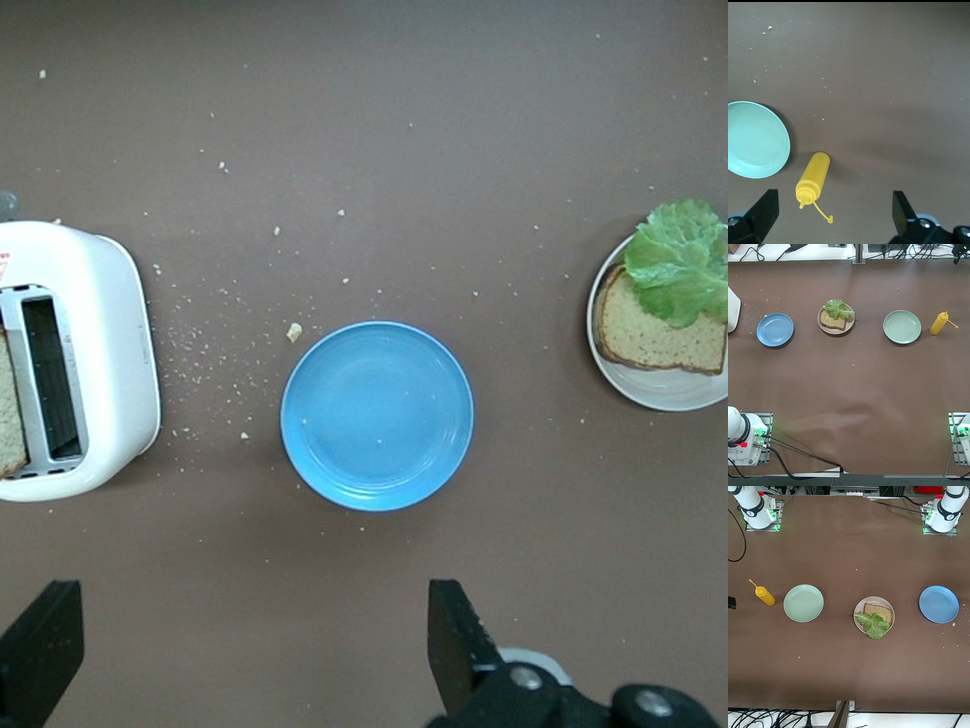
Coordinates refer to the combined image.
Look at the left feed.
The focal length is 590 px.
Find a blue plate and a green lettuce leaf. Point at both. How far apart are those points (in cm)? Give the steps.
Blue plate: at (379, 414), depth ≈ 62.1 cm
Green lettuce leaf: at (691, 266), depth ≈ 56.7 cm
Gap across the image ≈ 33.1 cm
Depth gap = 62.1 − 56.7 = 5.4 cm
Straight-line distance = √(gap across the image² + depth gap²) = √(33.1² + 5.4²) = 33.5 cm
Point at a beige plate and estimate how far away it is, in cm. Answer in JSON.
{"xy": [685, 397], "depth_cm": 61.6}
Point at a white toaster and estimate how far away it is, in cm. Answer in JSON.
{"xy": [102, 348], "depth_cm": 46.1}
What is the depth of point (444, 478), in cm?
61.0
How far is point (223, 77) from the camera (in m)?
0.59
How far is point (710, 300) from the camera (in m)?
0.57
